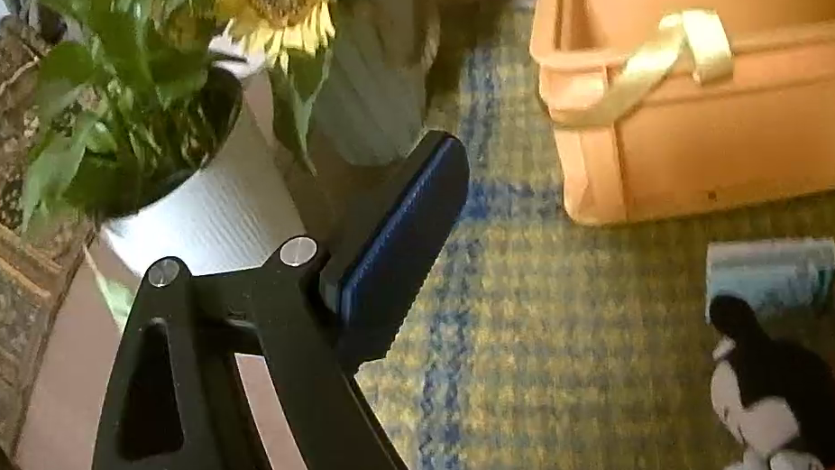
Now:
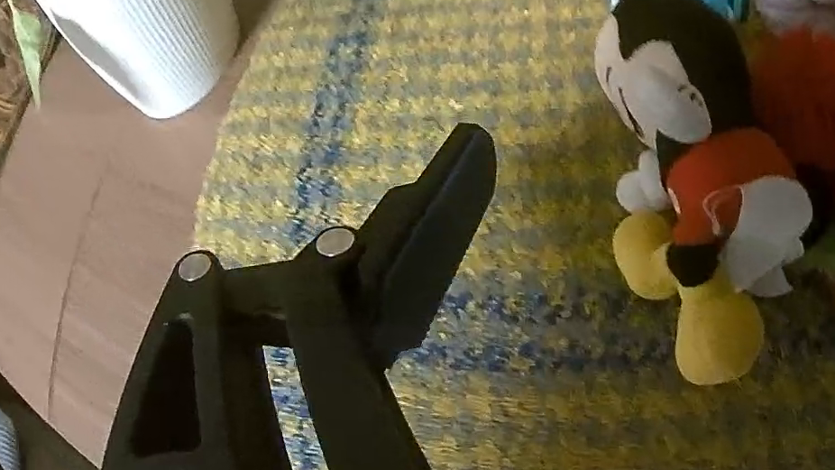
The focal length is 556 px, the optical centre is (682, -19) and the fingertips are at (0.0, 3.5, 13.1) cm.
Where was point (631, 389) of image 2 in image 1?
out of view
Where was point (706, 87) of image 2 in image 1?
[811, 430]
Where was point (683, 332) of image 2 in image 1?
out of view
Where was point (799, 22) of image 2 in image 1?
out of view
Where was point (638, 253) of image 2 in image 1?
out of view
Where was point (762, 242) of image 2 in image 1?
out of view
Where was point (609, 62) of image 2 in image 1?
[727, 404]
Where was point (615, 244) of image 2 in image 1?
out of view
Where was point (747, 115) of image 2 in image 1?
out of view
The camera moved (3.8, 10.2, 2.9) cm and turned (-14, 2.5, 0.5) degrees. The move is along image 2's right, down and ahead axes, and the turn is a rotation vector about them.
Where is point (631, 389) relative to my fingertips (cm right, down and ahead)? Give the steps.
Match in image 1: out of view, so can't triangulate
Depth by eye ≈ 15.1 cm
Right of the camera ≈ -1.7 cm
Down from the camera ≈ 13.9 cm
From the fingertips = (right, down, depth) − fingertips = (-1.7, 13.9, 15.1) − (0.0, 3.5, 13.1) = (-1.7, 10.4, 2.0) cm
Between the fingers? no
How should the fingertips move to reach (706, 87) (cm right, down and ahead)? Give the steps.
Match in image 1: (811, 430)
Lens distortion: too large to triangulate
Depth by eye ≈ 17.6 cm
Right of the camera = (x − centre x) × depth ÷ focal length = (706 − 682) × 17.6 ÷ 556 = 0.8 cm
Down from the camera = (y − centre y) × depth ÷ focal length = (87 − (-19)) × 17.6 ÷ 556 = 3.4 cm
From the fingertips = (right, down, depth) − fingertips = (0.8, 3.4, 17.6) − (0.0, 3.5, 13.1) = (0.8, -0.1, 4.5) cm
Between the fingers? no
